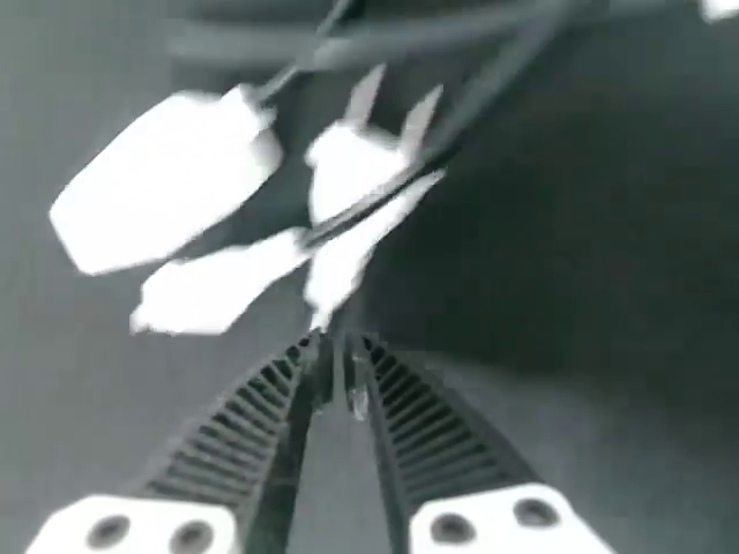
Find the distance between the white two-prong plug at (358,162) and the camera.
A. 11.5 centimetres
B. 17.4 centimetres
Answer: A
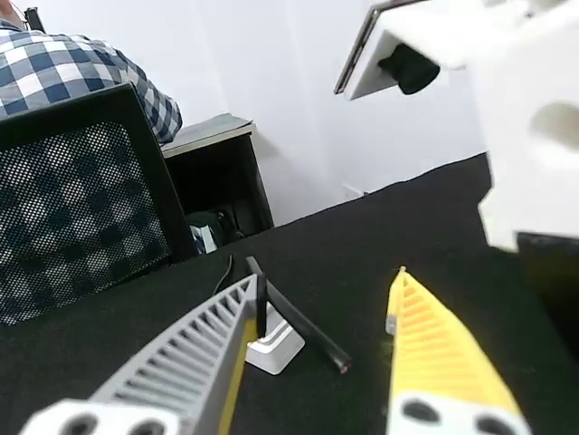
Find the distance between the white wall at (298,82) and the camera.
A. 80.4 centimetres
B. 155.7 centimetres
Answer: B
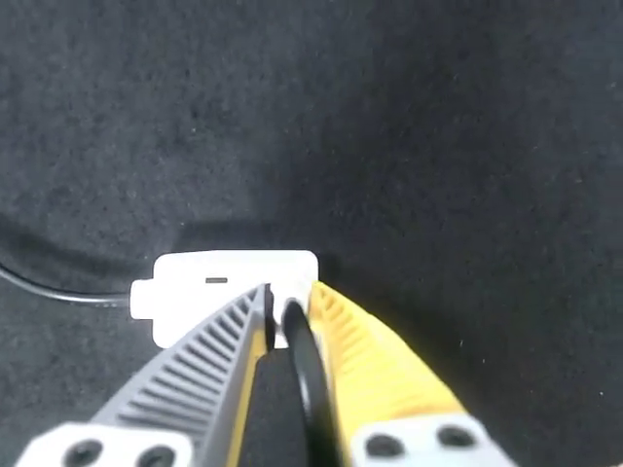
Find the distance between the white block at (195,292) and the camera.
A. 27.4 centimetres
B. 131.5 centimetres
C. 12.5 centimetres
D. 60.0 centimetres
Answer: C
